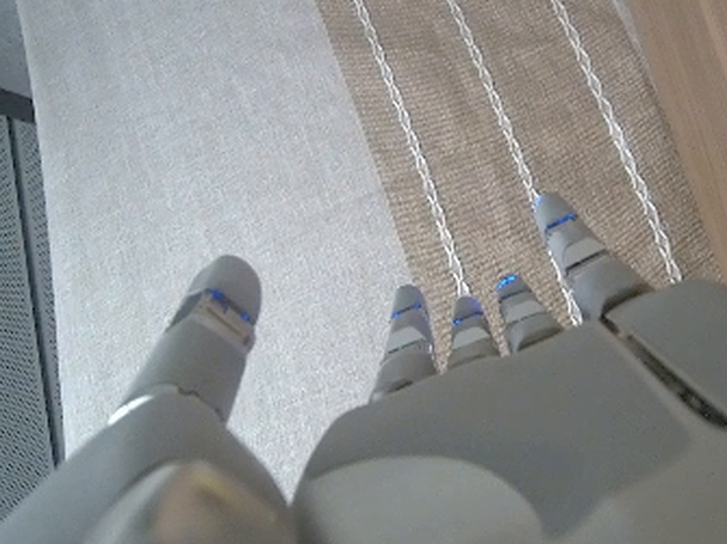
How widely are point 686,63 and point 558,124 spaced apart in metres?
0.147

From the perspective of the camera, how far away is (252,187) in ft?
2.140

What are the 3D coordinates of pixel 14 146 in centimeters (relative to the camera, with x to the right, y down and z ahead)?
(-94.3, -33.0, 153.6)

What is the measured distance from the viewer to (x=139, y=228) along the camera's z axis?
2.352ft

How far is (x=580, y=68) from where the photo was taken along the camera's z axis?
0.499 m

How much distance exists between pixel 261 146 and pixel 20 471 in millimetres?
1087

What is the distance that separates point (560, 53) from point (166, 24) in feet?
1.834

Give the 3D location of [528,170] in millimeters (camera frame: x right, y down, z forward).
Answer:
(186, -105, 513)

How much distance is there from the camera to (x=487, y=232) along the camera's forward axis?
1.721ft

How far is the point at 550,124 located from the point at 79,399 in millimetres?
677

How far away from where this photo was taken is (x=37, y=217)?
1.529 meters

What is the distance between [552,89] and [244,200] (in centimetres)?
40.1

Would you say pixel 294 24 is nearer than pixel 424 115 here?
No

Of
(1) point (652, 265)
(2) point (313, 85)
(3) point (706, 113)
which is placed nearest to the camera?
(3) point (706, 113)

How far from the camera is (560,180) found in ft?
1.634

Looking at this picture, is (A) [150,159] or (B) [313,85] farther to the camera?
(A) [150,159]

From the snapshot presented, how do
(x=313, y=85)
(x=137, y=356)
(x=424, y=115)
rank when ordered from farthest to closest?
(x=137, y=356) → (x=313, y=85) → (x=424, y=115)

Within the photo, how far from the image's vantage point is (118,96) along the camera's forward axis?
2.493 ft

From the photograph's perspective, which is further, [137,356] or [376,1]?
[137,356]

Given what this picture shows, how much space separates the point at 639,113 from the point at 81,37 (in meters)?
0.800

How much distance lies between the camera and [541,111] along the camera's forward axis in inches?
20.18

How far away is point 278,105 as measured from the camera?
0.650m

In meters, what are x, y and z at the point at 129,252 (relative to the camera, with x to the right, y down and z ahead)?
(-0.302, -0.027, 0.719)
